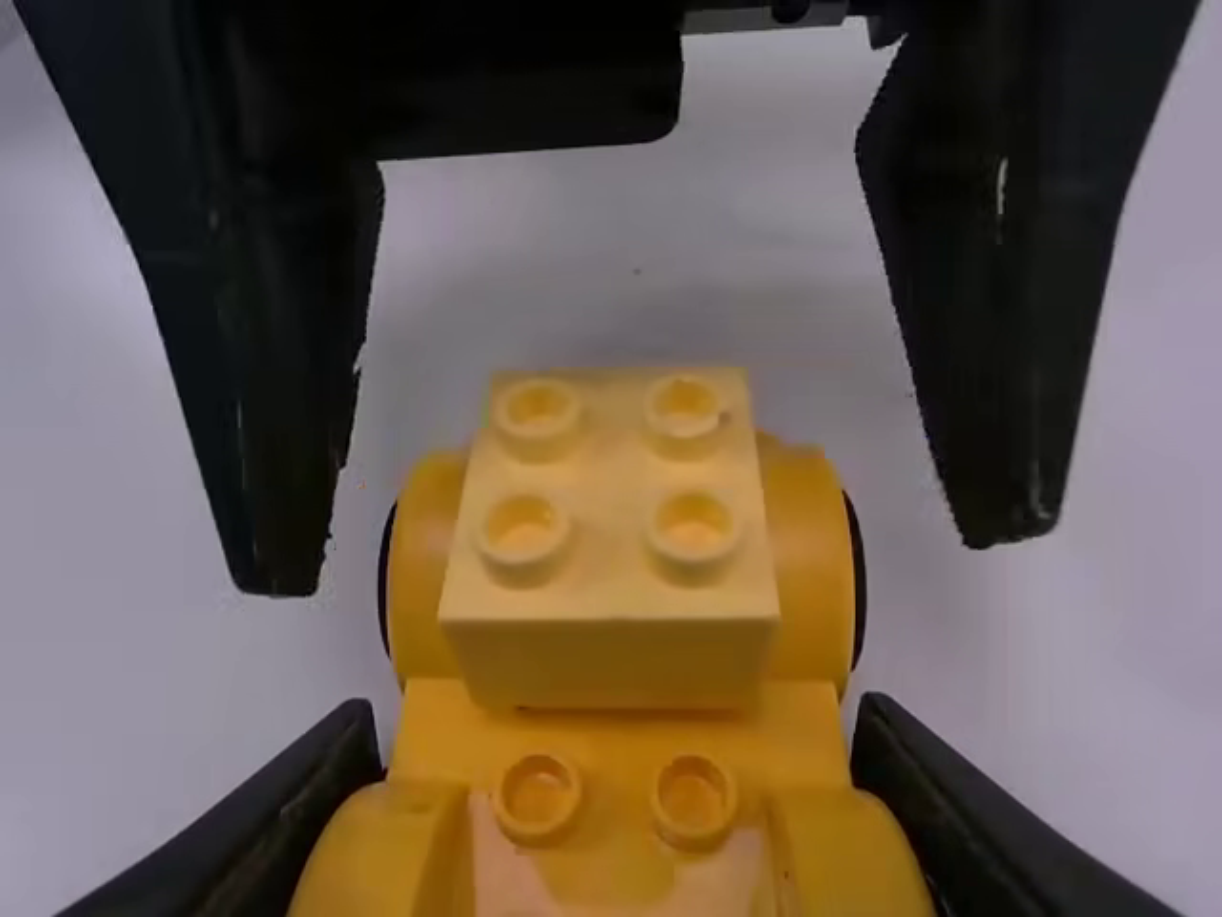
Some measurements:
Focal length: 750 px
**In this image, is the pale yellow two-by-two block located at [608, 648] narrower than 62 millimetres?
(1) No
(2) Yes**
(2)

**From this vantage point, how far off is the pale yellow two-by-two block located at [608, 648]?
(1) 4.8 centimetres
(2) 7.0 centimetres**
(2)

